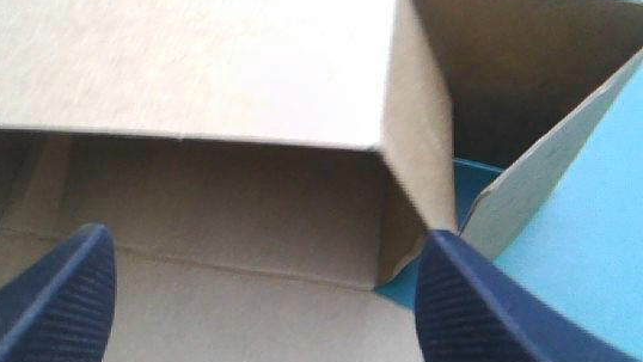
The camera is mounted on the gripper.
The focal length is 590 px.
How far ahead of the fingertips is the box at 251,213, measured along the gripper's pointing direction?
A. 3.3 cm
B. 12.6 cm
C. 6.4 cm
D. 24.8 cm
D.
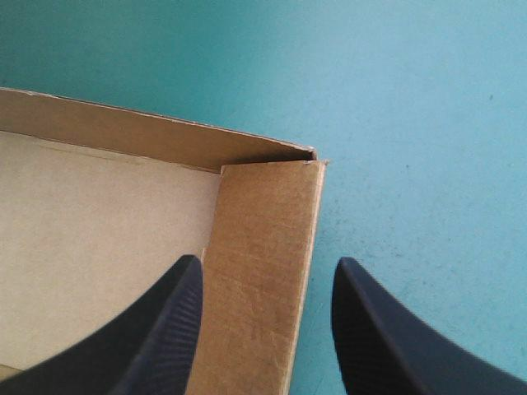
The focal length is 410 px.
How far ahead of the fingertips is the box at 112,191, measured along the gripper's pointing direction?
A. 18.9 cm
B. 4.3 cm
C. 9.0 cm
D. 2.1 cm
A.
